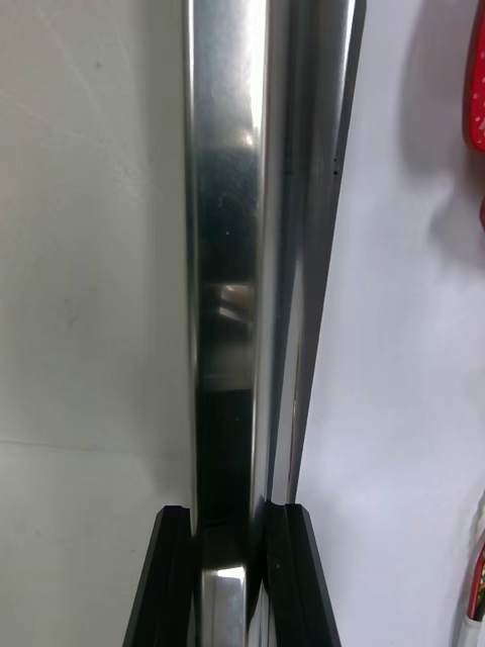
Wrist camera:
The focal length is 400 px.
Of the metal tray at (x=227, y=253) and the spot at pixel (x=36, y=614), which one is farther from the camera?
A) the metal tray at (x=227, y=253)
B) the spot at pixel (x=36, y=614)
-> B)
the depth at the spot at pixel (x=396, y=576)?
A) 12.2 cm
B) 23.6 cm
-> A)
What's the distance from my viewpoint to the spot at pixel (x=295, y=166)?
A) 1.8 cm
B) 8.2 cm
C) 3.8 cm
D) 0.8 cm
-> B)
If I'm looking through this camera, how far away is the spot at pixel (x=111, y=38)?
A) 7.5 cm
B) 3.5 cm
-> A)
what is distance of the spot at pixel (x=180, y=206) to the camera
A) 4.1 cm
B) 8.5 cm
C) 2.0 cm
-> B)
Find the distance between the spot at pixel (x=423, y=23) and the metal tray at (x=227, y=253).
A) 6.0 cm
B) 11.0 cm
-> A)
